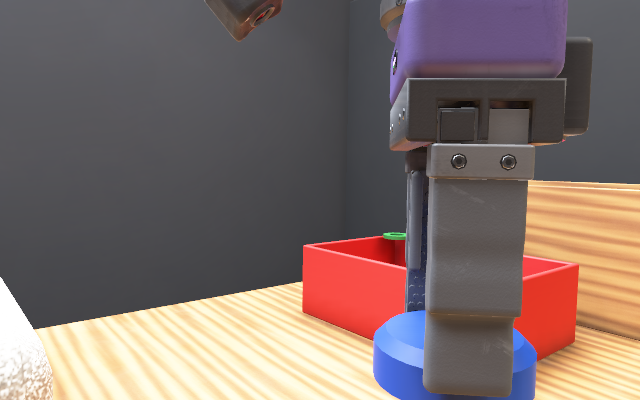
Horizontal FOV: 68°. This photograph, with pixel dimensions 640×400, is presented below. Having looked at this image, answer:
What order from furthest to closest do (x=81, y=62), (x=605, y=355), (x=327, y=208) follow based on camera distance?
(x=327, y=208) > (x=81, y=62) > (x=605, y=355)

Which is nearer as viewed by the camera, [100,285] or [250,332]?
[250,332]

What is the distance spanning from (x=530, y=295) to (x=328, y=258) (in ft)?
0.916

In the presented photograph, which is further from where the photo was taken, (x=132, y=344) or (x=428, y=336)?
(x=132, y=344)

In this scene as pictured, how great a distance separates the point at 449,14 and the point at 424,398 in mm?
133

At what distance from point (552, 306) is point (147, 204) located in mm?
1102

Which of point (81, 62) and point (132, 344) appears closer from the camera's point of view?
point (132, 344)

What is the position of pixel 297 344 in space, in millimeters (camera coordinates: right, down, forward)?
(-30, 191, 628)

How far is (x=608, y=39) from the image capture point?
1.127 metres

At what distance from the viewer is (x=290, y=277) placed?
1705 millimetres

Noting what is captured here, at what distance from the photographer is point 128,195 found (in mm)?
1325

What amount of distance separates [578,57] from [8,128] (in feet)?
4.209

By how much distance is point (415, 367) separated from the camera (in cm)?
17.6

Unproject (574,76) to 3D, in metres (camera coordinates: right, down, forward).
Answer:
(0.093, -0.045, 0.174)

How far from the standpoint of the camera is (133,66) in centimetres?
131.0

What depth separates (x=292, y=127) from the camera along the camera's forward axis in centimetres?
166.7

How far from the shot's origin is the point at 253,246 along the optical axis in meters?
1.597

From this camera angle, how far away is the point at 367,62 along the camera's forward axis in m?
1.738

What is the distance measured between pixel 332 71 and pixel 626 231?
127.5 centimetres

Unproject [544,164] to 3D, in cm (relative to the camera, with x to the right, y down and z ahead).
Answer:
(59.2, -9.4, 125.3)

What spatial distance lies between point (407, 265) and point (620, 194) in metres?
0.581

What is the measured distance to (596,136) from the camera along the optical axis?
1.154 meters

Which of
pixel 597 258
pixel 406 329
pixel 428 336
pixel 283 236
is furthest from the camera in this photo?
pixel 283 236
